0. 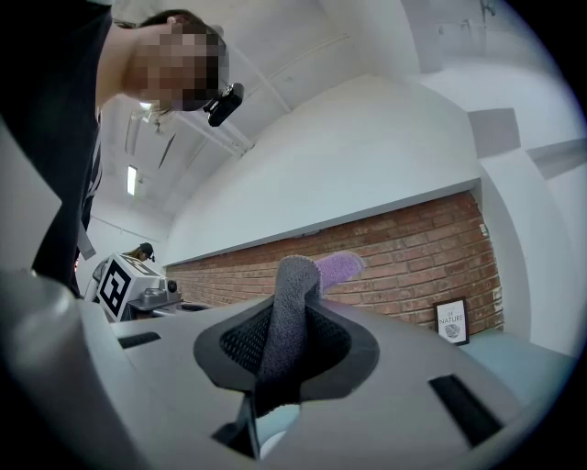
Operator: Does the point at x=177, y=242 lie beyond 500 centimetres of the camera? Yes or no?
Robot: no
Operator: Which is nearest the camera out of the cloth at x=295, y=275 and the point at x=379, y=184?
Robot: the cloth at x=295, y=275
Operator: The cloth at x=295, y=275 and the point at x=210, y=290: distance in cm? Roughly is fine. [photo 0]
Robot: roughly 174 centimetres
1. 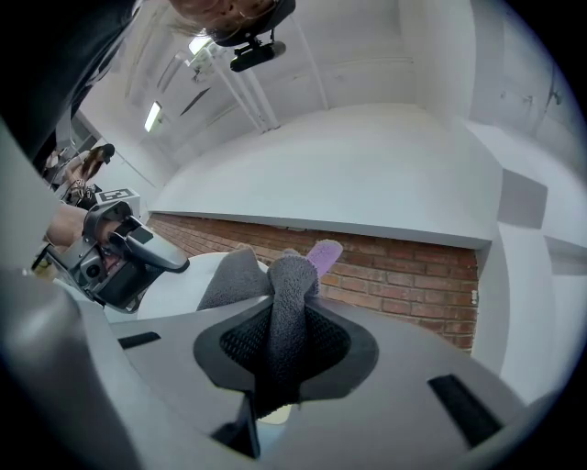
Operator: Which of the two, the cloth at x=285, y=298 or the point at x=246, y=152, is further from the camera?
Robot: the point at x=246, y=152
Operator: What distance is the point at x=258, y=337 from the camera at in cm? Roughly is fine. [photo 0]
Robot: roughly 8 centimetres
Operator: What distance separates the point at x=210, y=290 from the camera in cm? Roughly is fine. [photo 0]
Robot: roughly 141 centimetres
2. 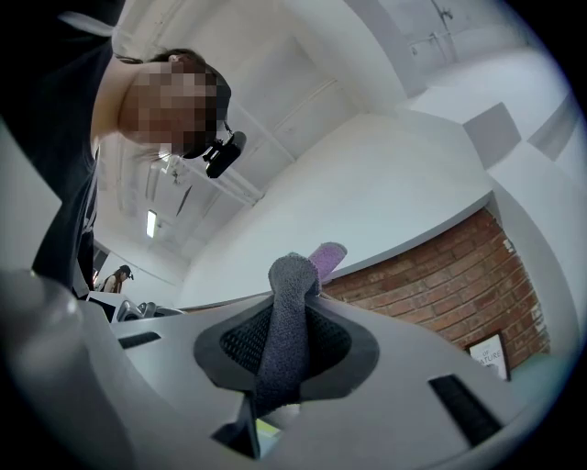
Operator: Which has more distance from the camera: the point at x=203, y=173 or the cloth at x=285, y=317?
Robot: the point at x=203, y=173
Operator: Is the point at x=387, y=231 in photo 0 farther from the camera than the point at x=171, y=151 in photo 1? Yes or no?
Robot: no
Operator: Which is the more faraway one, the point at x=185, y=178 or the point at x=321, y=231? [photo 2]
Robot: the point at x=185, y=178
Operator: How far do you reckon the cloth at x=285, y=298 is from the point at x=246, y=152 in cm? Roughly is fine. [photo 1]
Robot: roughly 177 centimetres
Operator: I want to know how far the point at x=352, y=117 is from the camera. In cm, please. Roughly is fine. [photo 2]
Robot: roughly 137 centimetres
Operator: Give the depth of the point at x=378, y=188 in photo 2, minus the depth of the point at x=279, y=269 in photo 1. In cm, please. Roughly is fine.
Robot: 59 centimetres
